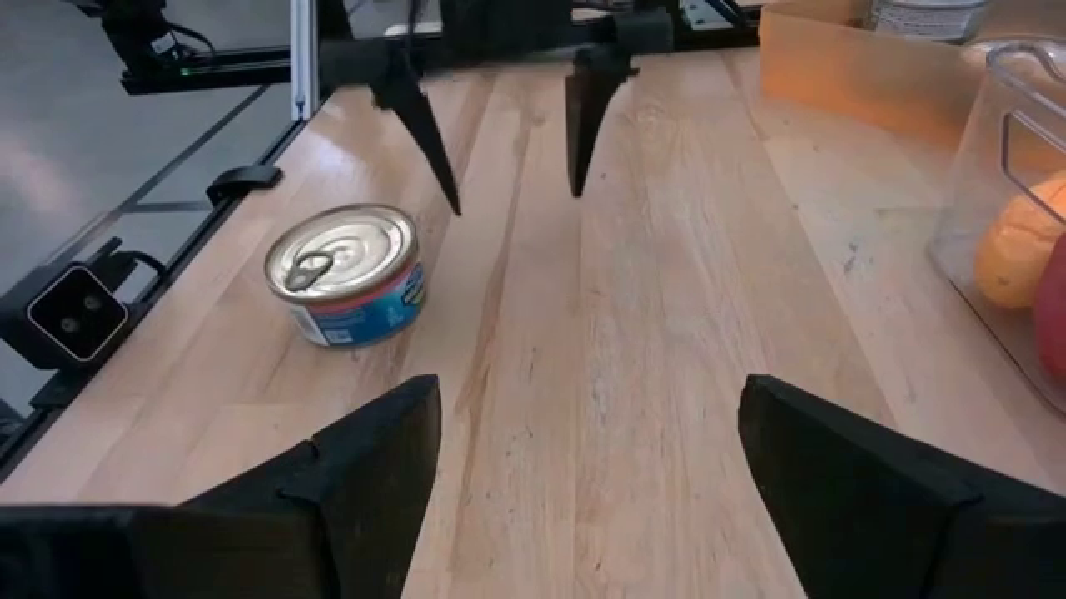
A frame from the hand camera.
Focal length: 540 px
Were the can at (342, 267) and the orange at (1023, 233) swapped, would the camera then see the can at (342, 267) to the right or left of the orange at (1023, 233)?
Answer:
Right
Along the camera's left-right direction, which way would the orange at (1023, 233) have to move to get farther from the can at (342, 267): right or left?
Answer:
Right
